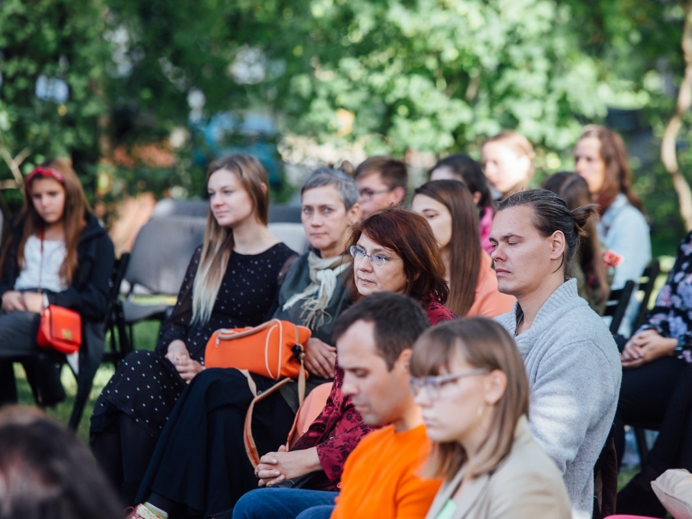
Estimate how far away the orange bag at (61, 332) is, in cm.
1007.2
